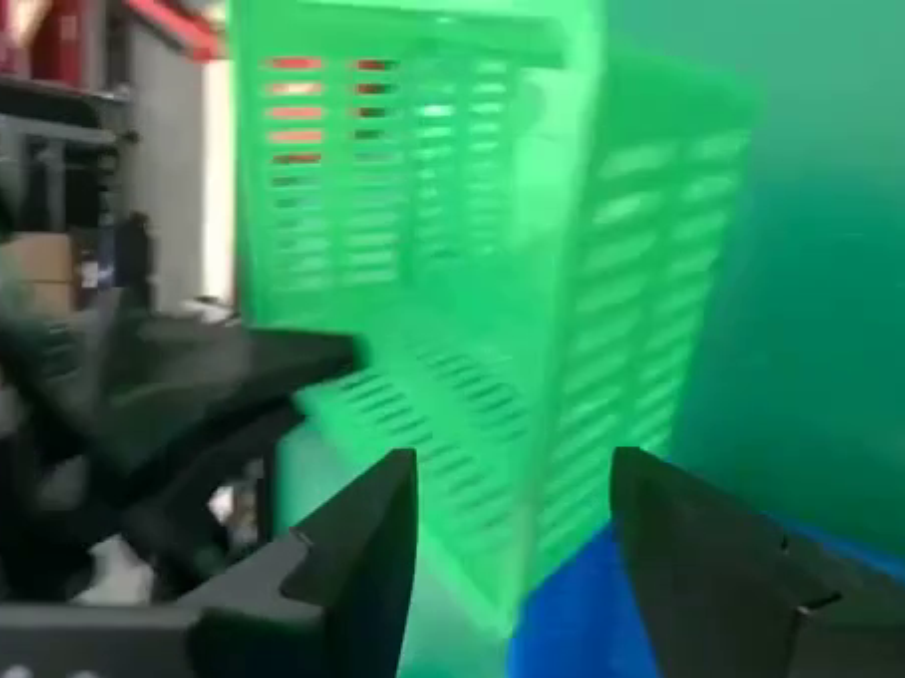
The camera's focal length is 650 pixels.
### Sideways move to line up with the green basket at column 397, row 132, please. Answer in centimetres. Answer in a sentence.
That's 3.0cm left.

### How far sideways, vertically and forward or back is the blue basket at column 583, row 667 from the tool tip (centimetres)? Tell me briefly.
Looks like 4.7cm right, 16.4cm down and 11.6cm forward.

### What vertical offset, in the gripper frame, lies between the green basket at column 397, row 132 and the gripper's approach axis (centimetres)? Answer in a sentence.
Offset is 5.2cm up.

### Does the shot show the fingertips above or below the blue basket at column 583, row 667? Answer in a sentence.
In the shot, the fingertips are above the blue basket at column 583, row 667.

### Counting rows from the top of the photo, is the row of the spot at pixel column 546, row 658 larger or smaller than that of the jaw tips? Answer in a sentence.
The row number is larger for the spot at pixel column 546, row 658.

